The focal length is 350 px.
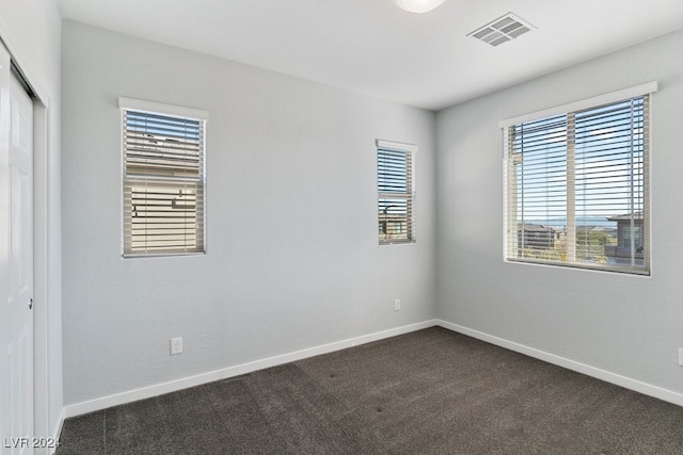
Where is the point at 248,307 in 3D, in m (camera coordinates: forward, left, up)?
(3.16, 0.83, -0.71)

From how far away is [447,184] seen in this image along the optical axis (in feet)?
14.4

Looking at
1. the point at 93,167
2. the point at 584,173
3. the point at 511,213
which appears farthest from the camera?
the point at 511,213

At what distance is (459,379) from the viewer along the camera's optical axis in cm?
303

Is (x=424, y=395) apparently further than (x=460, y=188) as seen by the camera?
No

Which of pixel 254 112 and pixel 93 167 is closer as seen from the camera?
pixel 93 167

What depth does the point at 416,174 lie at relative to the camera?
4.36 metres

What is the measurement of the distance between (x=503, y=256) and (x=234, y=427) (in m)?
3.02

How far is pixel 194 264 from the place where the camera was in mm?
2896

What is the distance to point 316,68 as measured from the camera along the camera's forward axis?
3.21m

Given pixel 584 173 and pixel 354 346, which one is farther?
pixel 354 346

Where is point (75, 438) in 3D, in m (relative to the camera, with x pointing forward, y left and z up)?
(2.21, 1.66, -1.32)

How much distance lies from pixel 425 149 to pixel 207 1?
9.64 feet

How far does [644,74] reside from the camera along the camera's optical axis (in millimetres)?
2758

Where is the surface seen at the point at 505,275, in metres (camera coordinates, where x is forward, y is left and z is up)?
(3.78, -1.75, -0.51)

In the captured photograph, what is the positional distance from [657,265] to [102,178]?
165 inches

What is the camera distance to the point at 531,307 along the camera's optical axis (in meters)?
3.54

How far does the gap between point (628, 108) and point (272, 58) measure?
9.69 feet

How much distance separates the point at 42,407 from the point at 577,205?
419 centimetres

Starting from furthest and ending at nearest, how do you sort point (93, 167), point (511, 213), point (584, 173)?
point (511, 213)
point (584, 173)
point (93, 167)

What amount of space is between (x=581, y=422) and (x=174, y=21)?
3.91 meters

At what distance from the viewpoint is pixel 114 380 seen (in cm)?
260

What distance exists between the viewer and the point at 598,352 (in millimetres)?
3053
